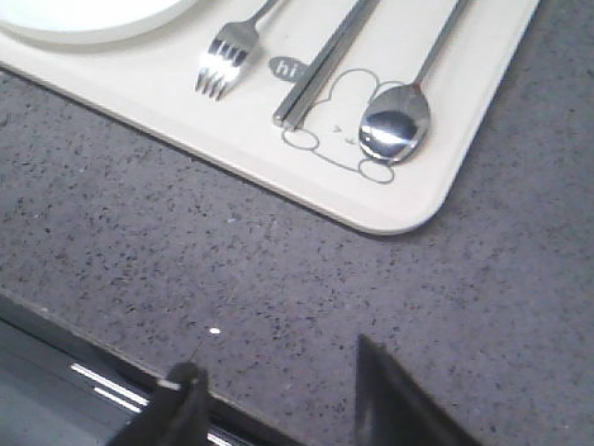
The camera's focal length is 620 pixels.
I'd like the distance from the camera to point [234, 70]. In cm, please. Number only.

36.9

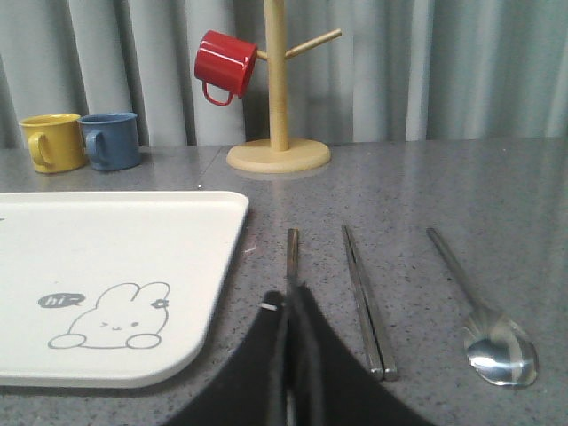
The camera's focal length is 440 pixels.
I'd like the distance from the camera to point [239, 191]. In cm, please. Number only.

50.8

